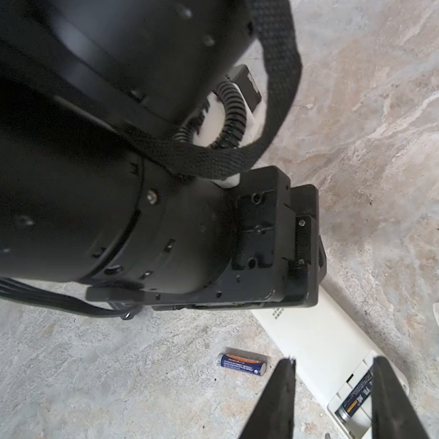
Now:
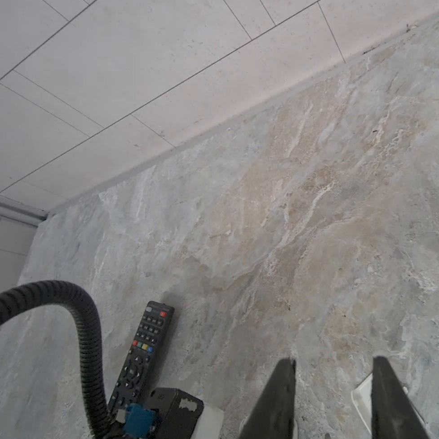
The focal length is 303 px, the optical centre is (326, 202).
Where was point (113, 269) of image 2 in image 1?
hidden
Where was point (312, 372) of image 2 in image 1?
[386, 273]
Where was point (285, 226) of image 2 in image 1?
[382, 118]
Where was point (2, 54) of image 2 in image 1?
out of view
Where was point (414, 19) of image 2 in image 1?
out of view
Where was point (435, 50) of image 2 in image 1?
out of view
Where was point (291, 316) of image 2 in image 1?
[372, 210]
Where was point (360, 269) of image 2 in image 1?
out of view
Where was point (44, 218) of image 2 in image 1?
hidden
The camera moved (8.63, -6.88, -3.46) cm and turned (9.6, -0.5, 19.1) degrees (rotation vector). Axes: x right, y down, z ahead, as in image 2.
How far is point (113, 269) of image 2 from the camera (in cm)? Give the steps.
In image 1: hidden, so can't triangulate
Depth by eye ≈ 46.1 cm
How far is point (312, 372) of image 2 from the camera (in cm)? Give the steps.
In image 1: (386, 273)
Lens distortion: small, but non-square pixels can throw off triangulation
Depth by eye ≈ 27.2 cm
